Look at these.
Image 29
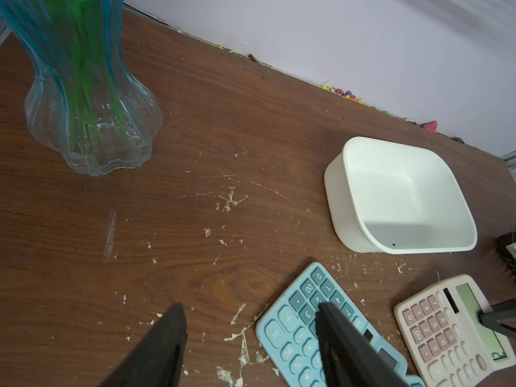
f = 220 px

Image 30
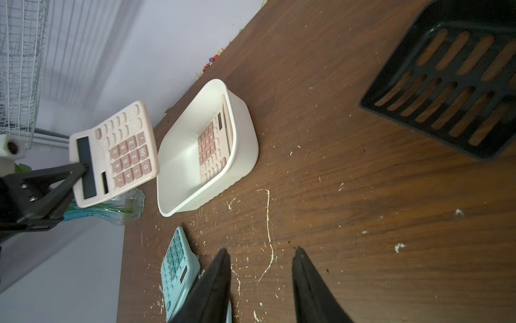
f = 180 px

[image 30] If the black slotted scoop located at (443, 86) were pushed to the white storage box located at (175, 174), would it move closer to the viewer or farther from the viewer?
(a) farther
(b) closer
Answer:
(a) farther
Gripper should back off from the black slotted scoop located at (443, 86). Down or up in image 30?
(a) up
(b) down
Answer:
(b) down
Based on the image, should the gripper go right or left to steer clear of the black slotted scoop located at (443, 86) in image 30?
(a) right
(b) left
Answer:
(b) left
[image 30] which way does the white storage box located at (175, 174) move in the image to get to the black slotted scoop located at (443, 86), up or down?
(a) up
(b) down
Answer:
(a) up
